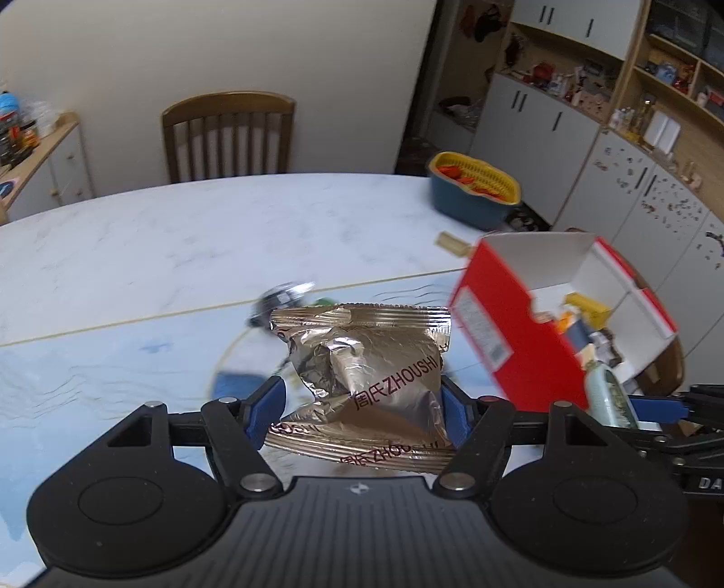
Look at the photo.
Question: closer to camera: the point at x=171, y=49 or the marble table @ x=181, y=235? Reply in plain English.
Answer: The marble table @ x=181, y=235 is the nearer one.

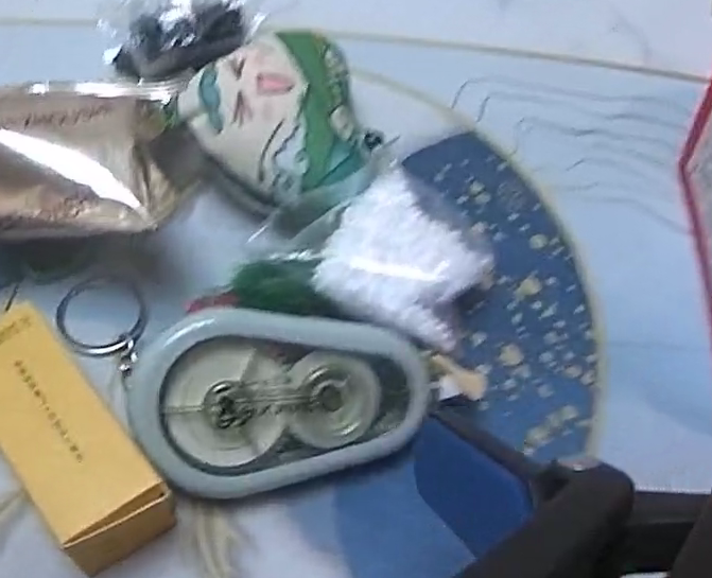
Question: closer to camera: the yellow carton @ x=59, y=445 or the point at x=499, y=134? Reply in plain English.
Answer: The yellow carton @ x=59, y=445 is the nearer one.

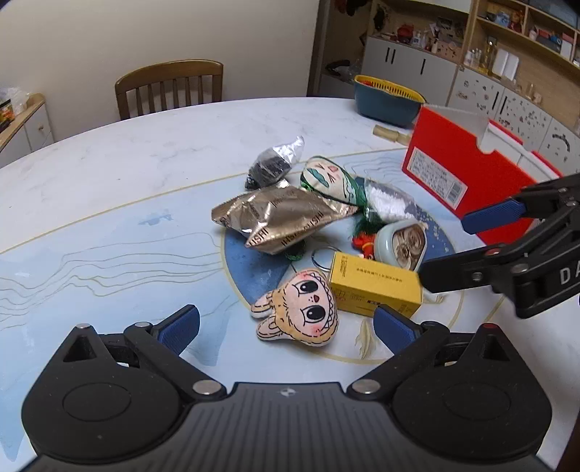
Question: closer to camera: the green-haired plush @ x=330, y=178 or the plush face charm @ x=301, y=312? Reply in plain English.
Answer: The plush face charm is the nearer one.

